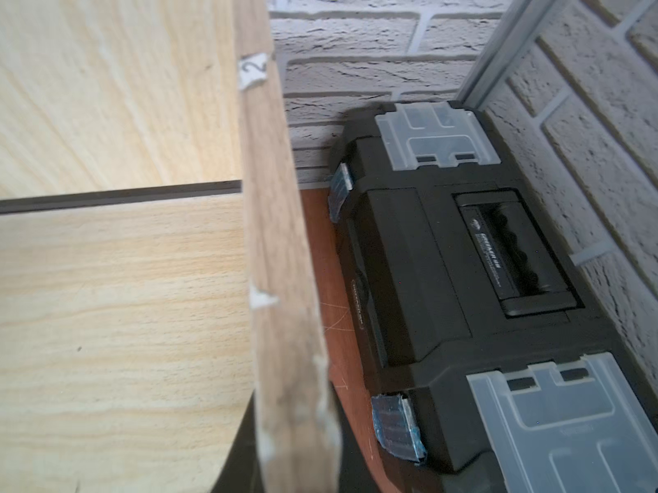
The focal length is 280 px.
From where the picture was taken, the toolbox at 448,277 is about twenty-seven centimetres away.
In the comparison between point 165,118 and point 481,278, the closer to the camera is point 165,118.
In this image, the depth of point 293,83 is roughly thirty-five centimetres.
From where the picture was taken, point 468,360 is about twenty-four centimetres away.
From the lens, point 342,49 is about thirty-four centimetres away.
